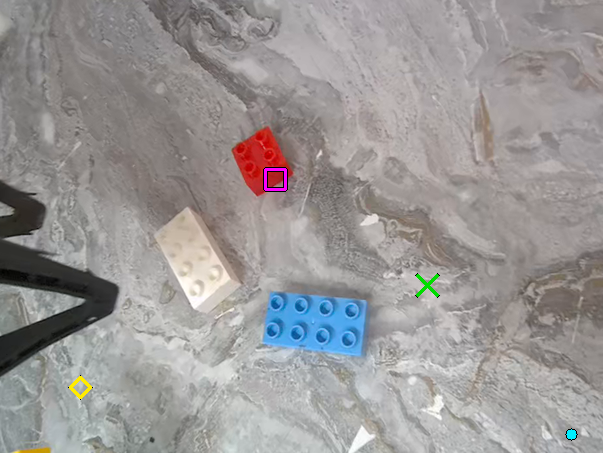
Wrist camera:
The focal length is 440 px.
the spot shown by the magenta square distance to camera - 32.6 cm
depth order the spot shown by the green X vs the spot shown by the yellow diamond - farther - the spot shown by the yellow diamond
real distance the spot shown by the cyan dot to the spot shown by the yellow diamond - 33.2 cm
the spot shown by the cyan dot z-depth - 22.8 cm
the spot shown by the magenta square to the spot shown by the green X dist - 12.9 cm
